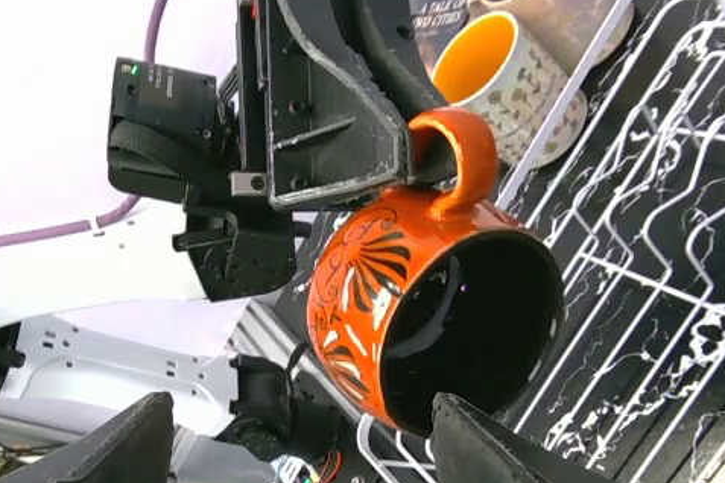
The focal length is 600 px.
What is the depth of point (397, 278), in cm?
16.9
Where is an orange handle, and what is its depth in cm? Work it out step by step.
Location: (470, 137)
Edge pixels: (443, 107), (470, 206)
Size in the image = √((470 - 443)² + (206 - 107)²) = 103 px
Real size ≈ 2.9 cm
Distance = focal length · real size / size in the image = 600 · 2.9 / 103 = 16.9 cm
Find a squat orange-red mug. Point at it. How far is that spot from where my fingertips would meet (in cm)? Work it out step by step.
Where the fingertips would meet: at (298, 403), depth ≈ 14.9 cm
Squat orange-red mug: at (436, 295), depth ≈ 22.7 cm
Forward = object depth - fingertip depth = 22.7 - 14.9 = 7.8 cm
Right of the fingertips ≈ 5.2 cm
Down from the fingertips ≈ -3.1 cm
Distance = √(forward² + right² + down²) = √(7.8² + 5.2² + (-3.1)²) = 9.9 cm
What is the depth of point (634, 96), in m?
0.499
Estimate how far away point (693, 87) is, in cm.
46.0
